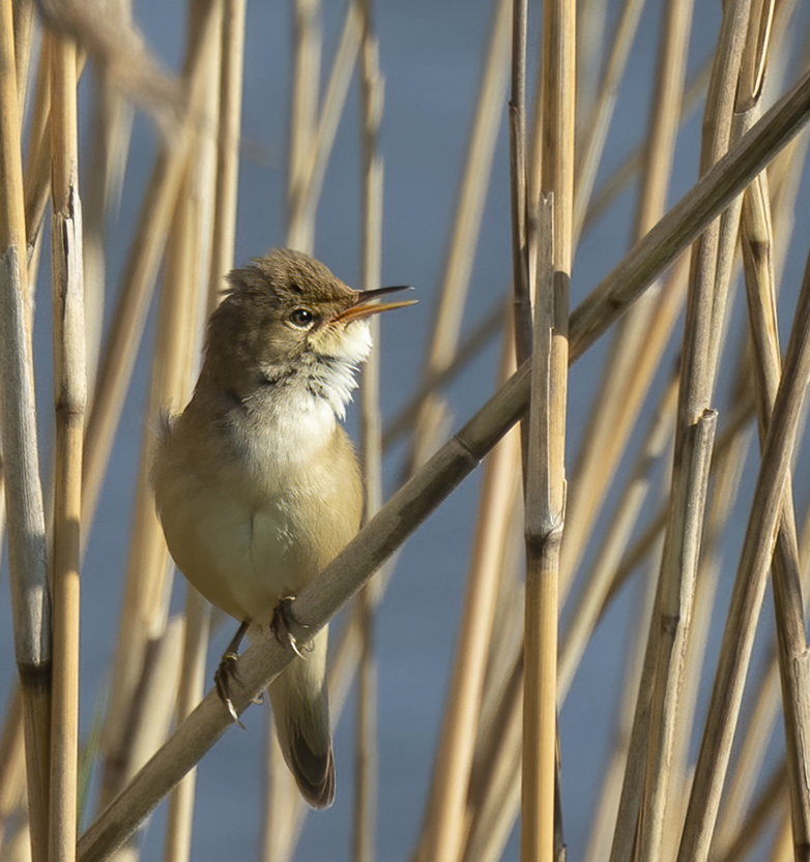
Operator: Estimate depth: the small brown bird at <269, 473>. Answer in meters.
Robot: The camera is 0.393m from the small brown bird at <269, 473>.
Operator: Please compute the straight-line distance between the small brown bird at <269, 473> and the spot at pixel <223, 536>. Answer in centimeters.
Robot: About 1.6cm.
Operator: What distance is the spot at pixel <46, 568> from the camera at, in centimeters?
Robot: About 31.7cm.
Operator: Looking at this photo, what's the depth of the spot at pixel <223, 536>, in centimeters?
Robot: Maybe 39.3cm.
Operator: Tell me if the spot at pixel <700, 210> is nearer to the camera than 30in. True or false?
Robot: True
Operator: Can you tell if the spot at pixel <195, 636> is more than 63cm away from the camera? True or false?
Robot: False
